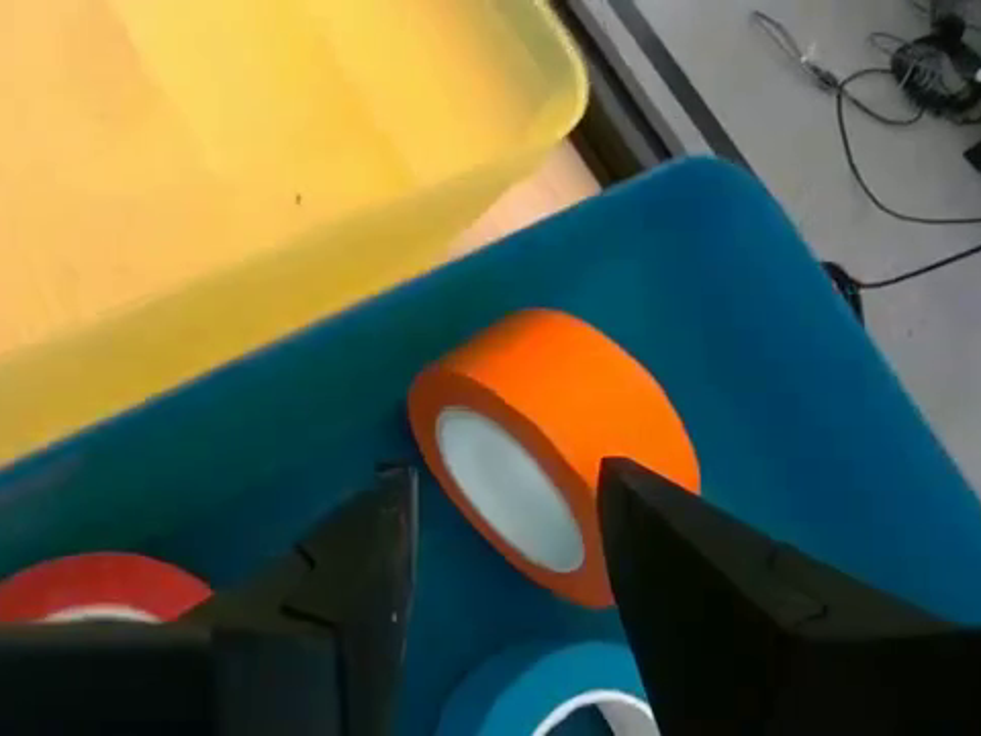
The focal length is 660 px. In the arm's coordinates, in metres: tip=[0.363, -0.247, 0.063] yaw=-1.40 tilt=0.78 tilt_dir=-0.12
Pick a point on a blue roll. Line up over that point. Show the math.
Blue roll: at (552, 698)
Where the gripper would land: (420, 533)
Offset right in the image ≈ 0.023 m
Offset up in the image ≈ -0.034 m
Image right, in the arm's axes = (cos(yaw), sin(yaw)) = (cos(-1.40), sin(-1.40)) = (0.170, -0.985)
Image up, in the arm's axes = (-sin(yaw), cos(yaw)) = (0.985, 0.170)
Move = offset right × image right + offset up × image up = 0.023 × (0.170, -0.985) + (-0.034) × (0.985, 0.170) = (-0.030, -0.028) m
Goal = tip + move = (0.363, -0.247) + (-0.030, -0.028) = (0.333, -0.275) m
Distance to move = √((-0.030)² + (-0.028)²) = 0.041 m
Lined up before the move (within 0.02 m)? 0.041 ≥ 0.02, so no
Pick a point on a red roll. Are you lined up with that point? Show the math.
Red roll: at (95, 585)
Where the gripper would land: (420, 533)
Offset right in the image ≈ -0.065 m
Offset up in the image ≈ -0.015 m
Image right, in the arm's axes = (cos(yaw), sin(yaw)) = (cos(-1.40), sin(-1.40)) = (0.170, -0.985)
Image up, in the arm's axes = (-sin(yaw), cos(yaw)) = (0.985, 0.170)
Move = offset right × image right + offset up × image up = -0.065 × (0.170, -0.985) + (-0.015) × (0.985, 0.170) = (-0.026, 0.061) m
Goal = tip + move = (0.363, -0.247) + (-0.026, 0.061) = (0.337, -0.186) m
Distance to move = √((-0.026)² + 0.061²) = 0.066 m
Lined up (within 0.02 m)? 0.066 ≥ 0.02, so no
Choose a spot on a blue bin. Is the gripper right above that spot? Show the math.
Blue bin: at (849, 411)
Where the gripper would land: (420, 533)
Offset right in the image ≈ 0.092 m
Offset up in the image ≈ 0.025 m
Image right, in the arm's axes = (cos(yaw), sin(yaw)) = (cos(-1.40), sin(-1.40)) = (0.170, -0.985)
Image up, in the arm's axes = (-sin(yaw), cos(yaw)) = (0.985, 0.170)
Move = offset right × image right + offset up × image up = 0.092 × (0.170, -0.985) + 0.025 × (0.985, 0.170) = (0.040, -0.086) m
Goal = tip + move = (0.363, -0.247) + (0.040, -0.086) = (0.403, -0.333) m
Distance to move = √(0.040² + (-0.086)²) = 0.095 m
Lined up (within 0.02 m)? 0.095 ≥ 0.02, so no
